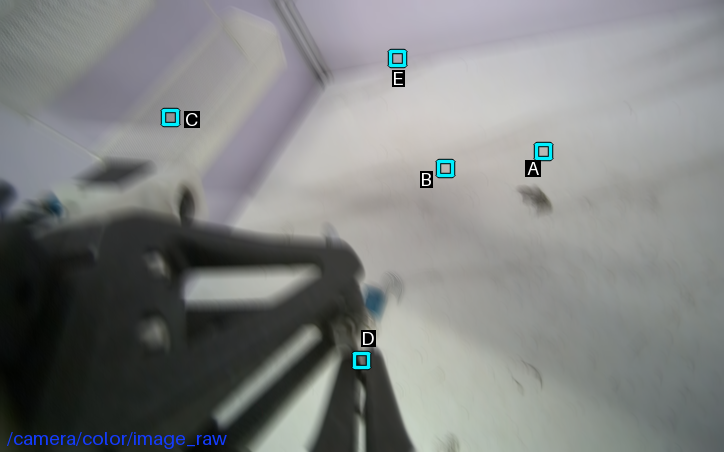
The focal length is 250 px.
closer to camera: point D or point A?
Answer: Point D.
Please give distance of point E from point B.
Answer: 34.3 cm.
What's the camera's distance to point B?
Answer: 35.9 cm.
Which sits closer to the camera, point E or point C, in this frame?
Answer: Point C.
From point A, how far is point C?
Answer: 58.0 cm.
